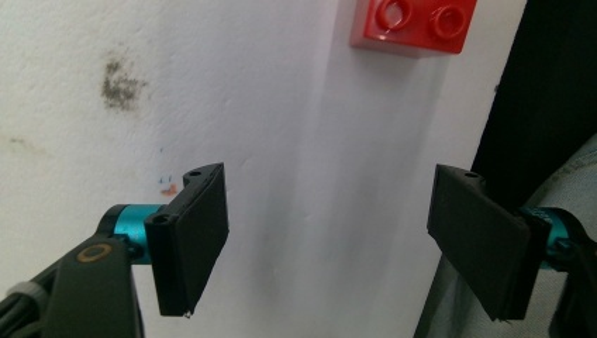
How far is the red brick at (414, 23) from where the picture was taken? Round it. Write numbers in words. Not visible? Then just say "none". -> Nine centimetres.
